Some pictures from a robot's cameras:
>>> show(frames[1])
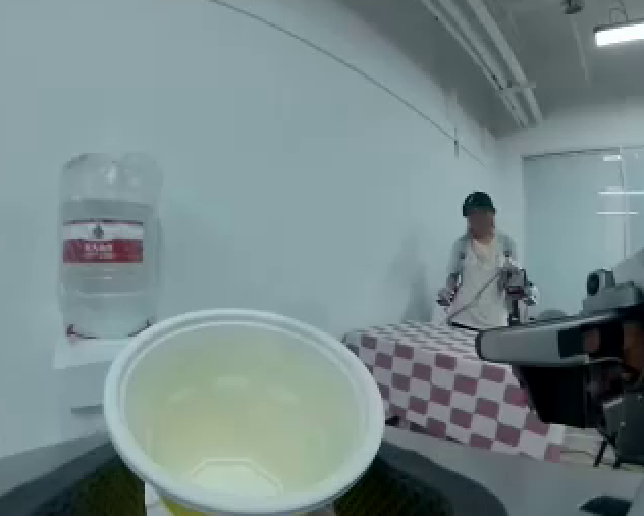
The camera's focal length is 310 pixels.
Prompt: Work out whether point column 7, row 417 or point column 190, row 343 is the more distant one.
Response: point column 7, row 417

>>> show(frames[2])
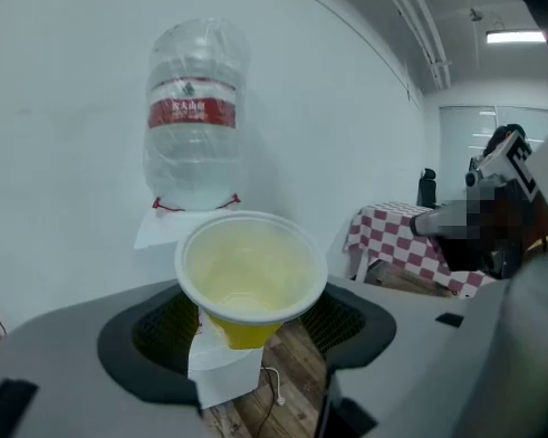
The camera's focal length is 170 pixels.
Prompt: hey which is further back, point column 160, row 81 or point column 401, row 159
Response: point column 401, row 159

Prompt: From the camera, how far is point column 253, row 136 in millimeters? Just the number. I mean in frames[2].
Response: 569

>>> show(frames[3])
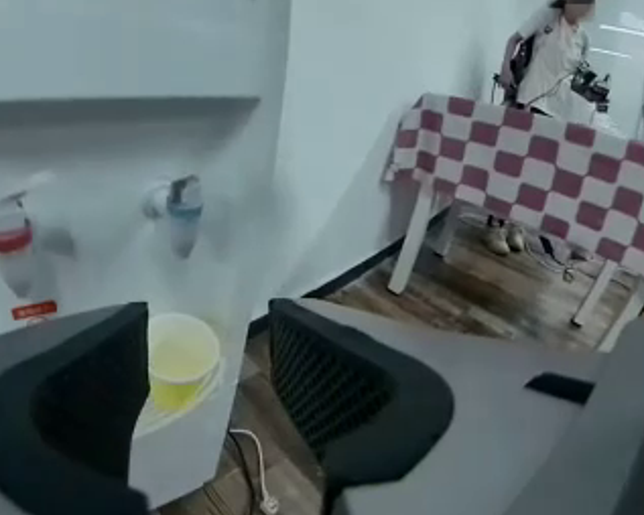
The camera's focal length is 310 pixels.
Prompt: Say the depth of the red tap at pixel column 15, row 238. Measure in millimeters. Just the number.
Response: 99

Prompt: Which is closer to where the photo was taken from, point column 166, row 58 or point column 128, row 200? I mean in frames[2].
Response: point column 166, row 58

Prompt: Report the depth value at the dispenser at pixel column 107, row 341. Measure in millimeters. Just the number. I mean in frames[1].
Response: 589

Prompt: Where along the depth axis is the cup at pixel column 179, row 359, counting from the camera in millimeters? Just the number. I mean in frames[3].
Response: 272

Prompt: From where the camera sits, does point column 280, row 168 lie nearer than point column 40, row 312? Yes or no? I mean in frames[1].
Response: No

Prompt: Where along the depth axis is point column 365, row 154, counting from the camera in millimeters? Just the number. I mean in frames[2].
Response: 1052

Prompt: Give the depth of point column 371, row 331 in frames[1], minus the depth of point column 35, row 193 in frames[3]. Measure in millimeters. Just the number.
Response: 1323

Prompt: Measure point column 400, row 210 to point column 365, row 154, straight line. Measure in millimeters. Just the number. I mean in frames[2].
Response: 430

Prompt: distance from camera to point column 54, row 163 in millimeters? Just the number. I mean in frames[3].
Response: 127

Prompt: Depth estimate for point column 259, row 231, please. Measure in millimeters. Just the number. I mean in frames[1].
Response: 1126

